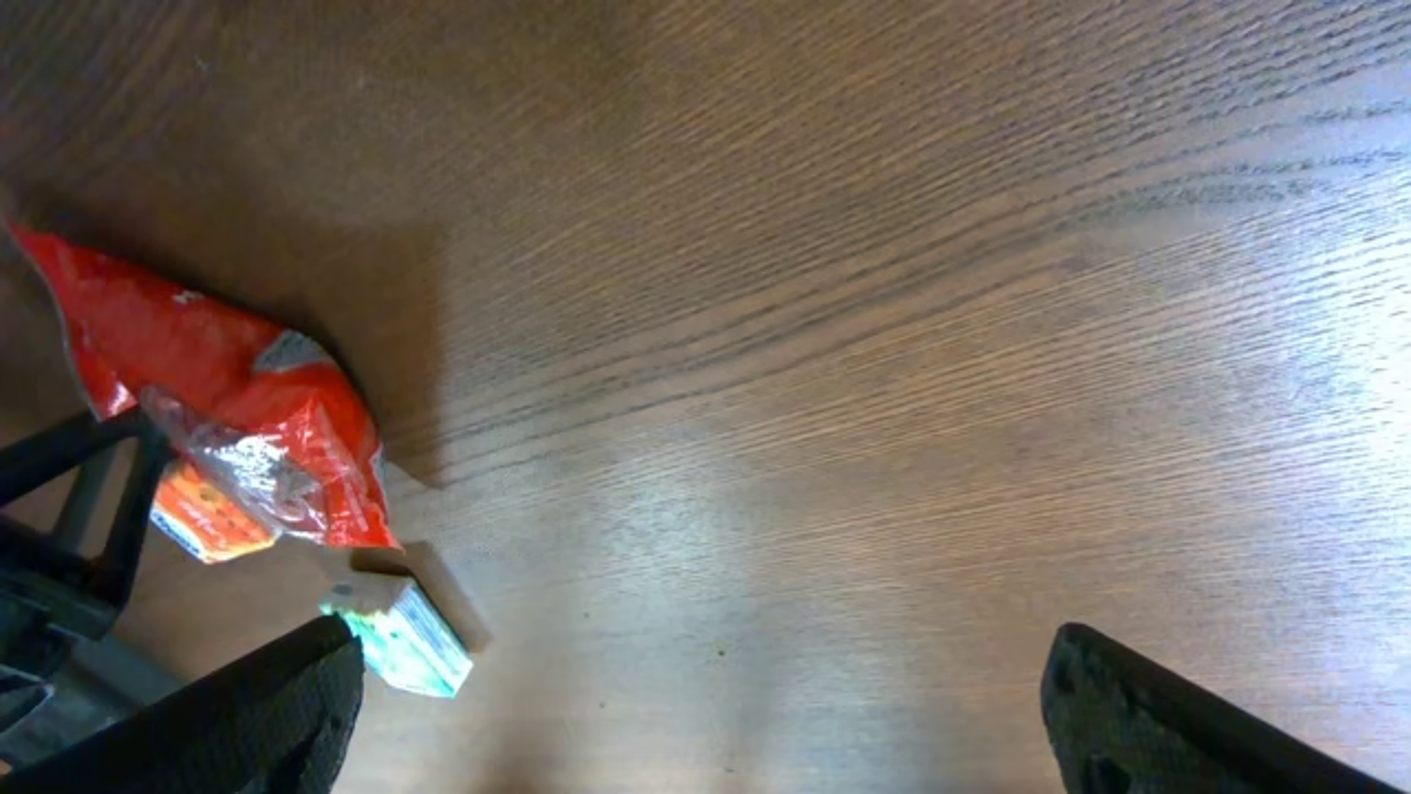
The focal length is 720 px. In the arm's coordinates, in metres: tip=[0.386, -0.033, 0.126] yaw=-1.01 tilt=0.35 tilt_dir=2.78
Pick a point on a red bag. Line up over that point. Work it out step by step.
Red bag: at (237, 384)
Going straight down, the gripper lands at: (836, 247)
Error right in the image ≈ -0.205 m
Error up in the image ≈ -0.066 m
Image right, in the arm's axes = (cos(yaw), sin(yaw)) = (cos(-1.01), sin(-1.01)) = (0.532, -0.847)
Image up, in the arm's axes = (-sin(yaw), cos(yaw)) = (0.847, 0.532)
Move = error right × image right + error up × image up = -0.205 × (0.532, -0.847) + (-0.066) × (0.847, 0.532) = (-0.165, 0.139) m
Goal = tip + move = (0.386, -0.033) + (-0.165, 0.139) = (0.221, 0.106) m
Length of the move = √((-0.165)² + 0.139²) = 0.216 m
Lined up already (within 0.02 m)? 0.216 ≥ 0.02, so no
